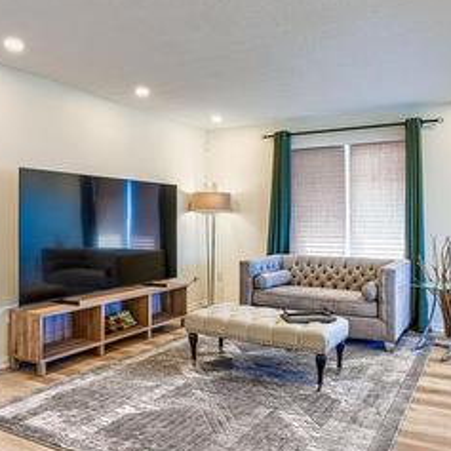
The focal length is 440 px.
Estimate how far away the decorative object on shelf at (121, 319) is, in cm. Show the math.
Edge pixels: (105, 327), (134, 317)
Physical size ≈ 30.2 cm
Apparent size = √((134 − 105)² + (327 − 317)²) = 31 px
Distance = focal length × physical size / apparent size = 440 × 30.2 / 31 = 428.6 cm
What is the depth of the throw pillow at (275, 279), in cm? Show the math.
Edge pixels: (253, 282), (291, 275)
Physical size ≈ 41.8 cm
Apparent size = √((291 − 253)² + (282 − 275)²) = 39 px
Distance = focal length × physical size / apparent size = 440 × 41.8 / 39 = 471.6 cm
